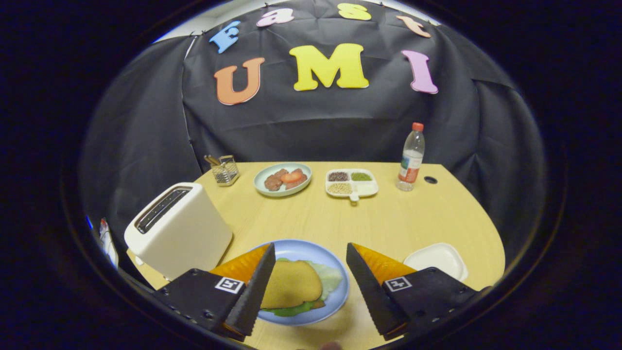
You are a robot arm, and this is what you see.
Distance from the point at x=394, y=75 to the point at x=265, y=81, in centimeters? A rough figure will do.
approx. 64 cm
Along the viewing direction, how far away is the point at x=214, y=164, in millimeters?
approx. 487 mm
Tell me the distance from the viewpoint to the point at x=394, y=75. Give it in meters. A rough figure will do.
approx. 0.52 m
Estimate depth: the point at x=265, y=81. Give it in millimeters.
approx. 617 mm
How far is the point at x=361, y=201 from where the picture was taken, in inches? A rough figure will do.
approx. 17 in
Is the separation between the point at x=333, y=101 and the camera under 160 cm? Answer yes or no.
yes
